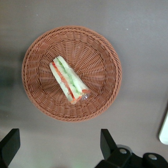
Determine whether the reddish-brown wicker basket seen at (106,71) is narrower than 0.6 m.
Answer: yes
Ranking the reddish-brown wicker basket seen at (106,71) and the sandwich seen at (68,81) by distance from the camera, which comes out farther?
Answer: reddish-brown wicker basket
